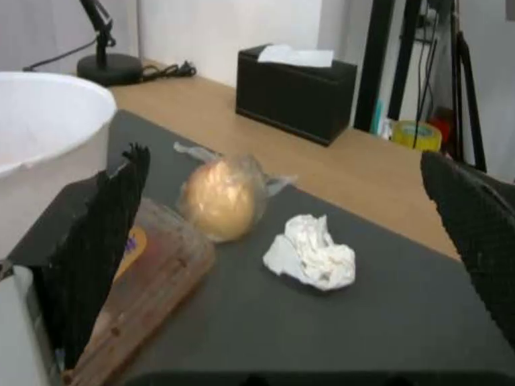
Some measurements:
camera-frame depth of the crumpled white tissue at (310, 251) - 321 mm.
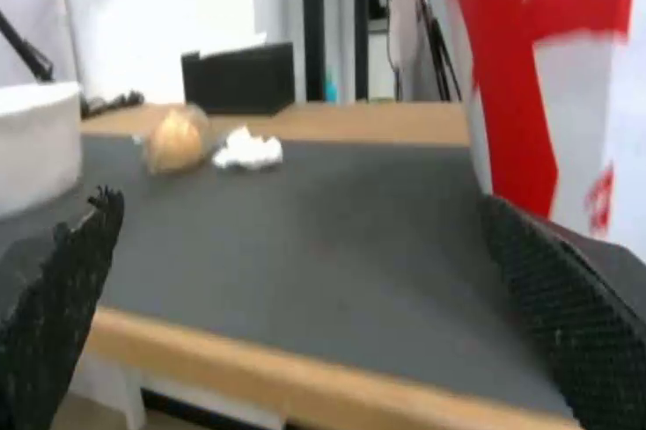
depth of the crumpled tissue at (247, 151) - 559 mm.
